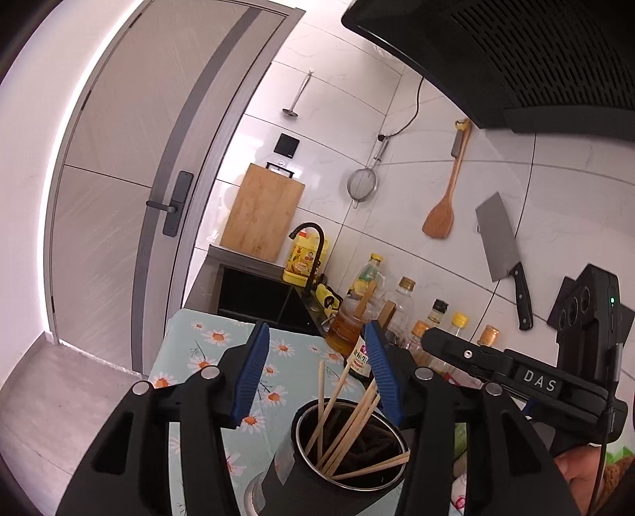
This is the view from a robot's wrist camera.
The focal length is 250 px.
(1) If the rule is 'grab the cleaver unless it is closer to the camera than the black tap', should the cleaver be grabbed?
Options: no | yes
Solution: no
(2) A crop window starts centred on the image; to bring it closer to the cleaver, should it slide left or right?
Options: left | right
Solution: right
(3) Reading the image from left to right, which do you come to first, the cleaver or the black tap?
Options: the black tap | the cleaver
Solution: the black tap
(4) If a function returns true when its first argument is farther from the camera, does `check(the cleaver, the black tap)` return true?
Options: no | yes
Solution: no
